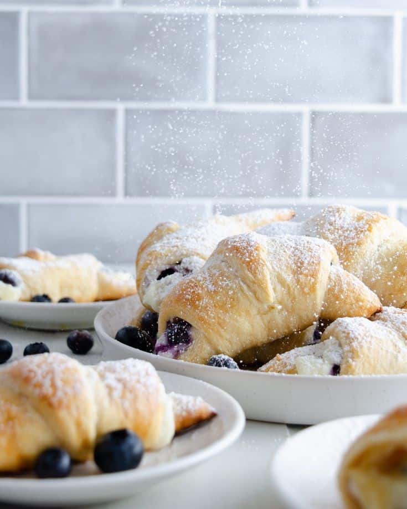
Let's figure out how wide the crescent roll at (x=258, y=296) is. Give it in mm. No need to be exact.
48
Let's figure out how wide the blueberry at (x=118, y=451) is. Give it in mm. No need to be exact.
17
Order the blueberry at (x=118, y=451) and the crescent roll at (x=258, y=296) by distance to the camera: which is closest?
blueberry
